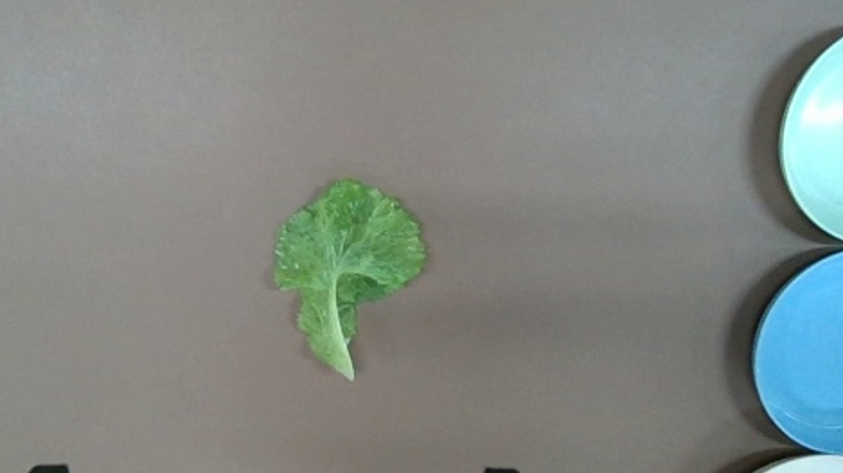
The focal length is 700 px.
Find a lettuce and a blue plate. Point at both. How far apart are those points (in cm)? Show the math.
Lettuce: at (353, 247), depth ≈ 60.9 cm
Blue plate: at (824, 331), depth ≈ 65.1 cm
Difference in the image plane ≈ 45.3 cm
Depth difference = 65.1 − 60.9 = 4.2 cm
Distance = √(difference in the image plane² + depth difference²) = √(45.3² + 4.2²) = 45.5 cm
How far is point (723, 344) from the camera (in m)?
0.654
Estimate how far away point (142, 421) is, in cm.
64.2
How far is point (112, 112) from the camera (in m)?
0.599
